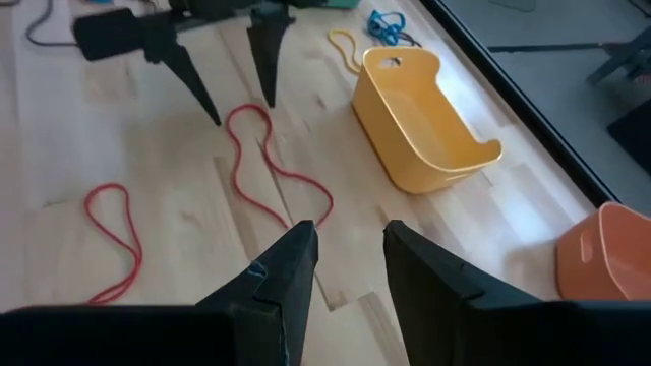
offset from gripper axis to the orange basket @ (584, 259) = Right 9 inches, then down 4 inches.
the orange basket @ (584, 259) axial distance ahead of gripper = 6 inches.
